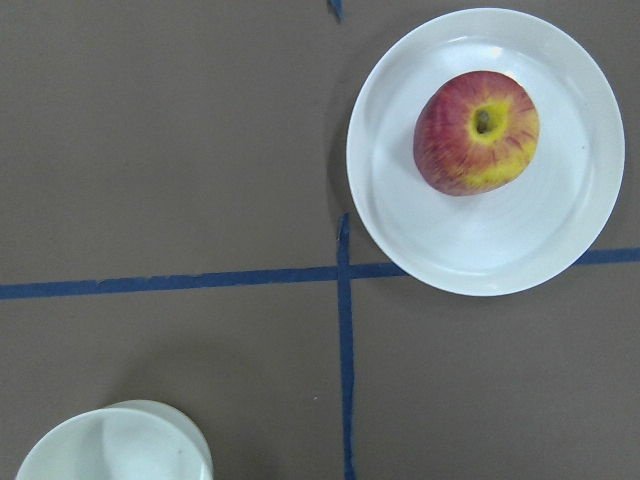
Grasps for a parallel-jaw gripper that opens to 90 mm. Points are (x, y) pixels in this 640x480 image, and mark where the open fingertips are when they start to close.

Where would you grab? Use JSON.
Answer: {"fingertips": [[432, 72], [500, 202]]}

